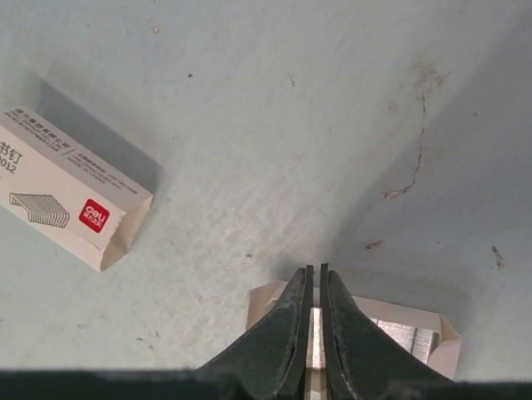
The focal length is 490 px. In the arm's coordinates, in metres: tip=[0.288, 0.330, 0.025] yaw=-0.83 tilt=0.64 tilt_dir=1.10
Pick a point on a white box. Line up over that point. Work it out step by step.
White box: pixel (42, 176)
Spot straight below the gripper: (325, 263)
Offset right in the picture ≈ -0.086 m
Offset up in the picture ≈ 0.029 m
Picture right, in the arm's axes = (cos(yaw), sin(yaw)) = (cos(-0.83), sin(-0.83)) = (0.675, -0.738)
Picture up, in the arm's axes = (-sin(yaw), cos(yaw)) = (0.738, 0.675)
Move = offset right * picture right + offset up * picture up = -0.086 * (0.675, -0.738) + 0.029 * (0.738, 0.675) = (-0.037, 0.083) m
Target = tip + move = (0.288, 0.330) + (-0.037, 0.083) = (0.251, 0.413) m
Distance to move = sqrt((-0.037)^2 + 0.083^2) = 0.091 m
Lined up before the move (within 0.02 m)? 0.091 >= 0.02, so no
